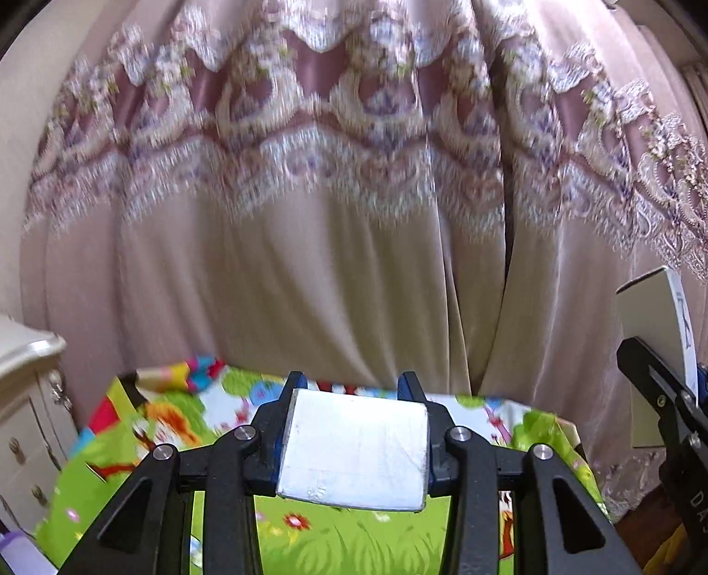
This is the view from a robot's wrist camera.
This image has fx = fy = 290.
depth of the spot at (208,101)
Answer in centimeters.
53.6 cm.
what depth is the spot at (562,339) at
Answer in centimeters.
55.7 cm.
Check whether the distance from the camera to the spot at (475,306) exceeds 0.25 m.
Yes.
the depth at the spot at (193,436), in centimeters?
44.2 cm.
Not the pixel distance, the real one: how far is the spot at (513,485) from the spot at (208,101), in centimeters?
82.2 cm.
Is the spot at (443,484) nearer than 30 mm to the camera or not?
No.
